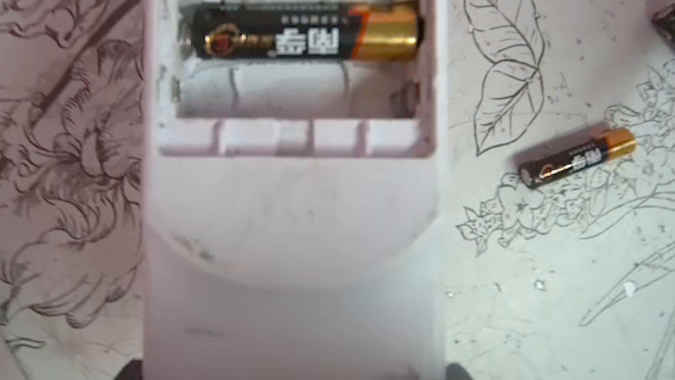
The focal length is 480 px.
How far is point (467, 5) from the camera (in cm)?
19.3
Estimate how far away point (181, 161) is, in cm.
8.3
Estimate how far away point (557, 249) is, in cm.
19.1
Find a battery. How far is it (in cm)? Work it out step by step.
Pixel: (287, 32)
Edges: (187, 32), (420, 32)
Span in pixels = 420 − 187 = 233 px
Actual span ≈ 4.6 cm
Distance = focal length × actual span ÷ span in pixels = 480 × 4.6 ÷ 233 = 9.5 cm
